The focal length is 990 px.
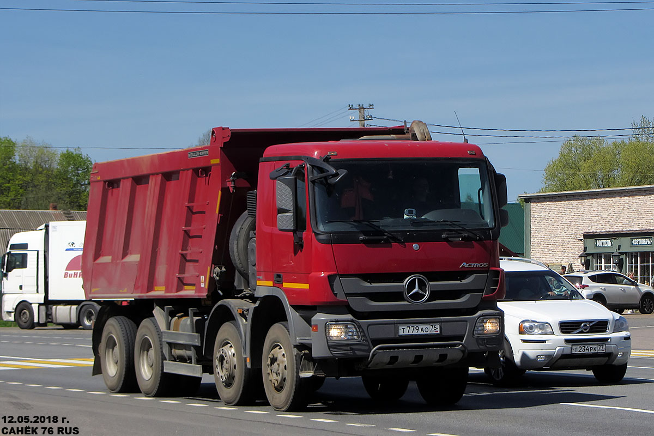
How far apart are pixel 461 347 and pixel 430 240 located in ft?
3.87

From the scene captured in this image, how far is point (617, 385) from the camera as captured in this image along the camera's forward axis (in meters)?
14.0

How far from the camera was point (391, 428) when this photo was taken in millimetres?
9820

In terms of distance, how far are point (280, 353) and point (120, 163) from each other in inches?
212

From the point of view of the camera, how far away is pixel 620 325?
1386cm

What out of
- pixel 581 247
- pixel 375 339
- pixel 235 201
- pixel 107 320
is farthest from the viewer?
pixel 581 247

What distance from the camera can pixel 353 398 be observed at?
43.3ft

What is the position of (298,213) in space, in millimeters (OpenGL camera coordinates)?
(-292, 48, -10344)

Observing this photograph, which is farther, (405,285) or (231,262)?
(231,262)

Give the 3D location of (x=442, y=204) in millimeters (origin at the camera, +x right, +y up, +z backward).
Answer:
(1238, 143, -10617)

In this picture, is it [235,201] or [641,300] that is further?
[641,300]

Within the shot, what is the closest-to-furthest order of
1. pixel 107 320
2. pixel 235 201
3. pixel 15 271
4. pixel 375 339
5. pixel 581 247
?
pixel 375 339 → pixel 235 201 → pixel 107 320 → pixel 15 271 → pixel 581 247

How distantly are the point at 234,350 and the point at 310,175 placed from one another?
2.62m

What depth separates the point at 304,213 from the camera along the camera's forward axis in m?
10.3

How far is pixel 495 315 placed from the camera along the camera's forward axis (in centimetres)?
1065

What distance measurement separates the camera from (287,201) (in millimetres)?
10430

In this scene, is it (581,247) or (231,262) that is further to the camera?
(581,247)

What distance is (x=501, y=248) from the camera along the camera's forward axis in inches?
1401

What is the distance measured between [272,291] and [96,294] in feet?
17.9

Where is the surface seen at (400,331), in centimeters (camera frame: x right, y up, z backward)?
(76, -117, -1025)

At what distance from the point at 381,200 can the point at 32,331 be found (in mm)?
27979

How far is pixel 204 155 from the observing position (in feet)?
41.2

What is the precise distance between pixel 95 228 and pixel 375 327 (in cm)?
682
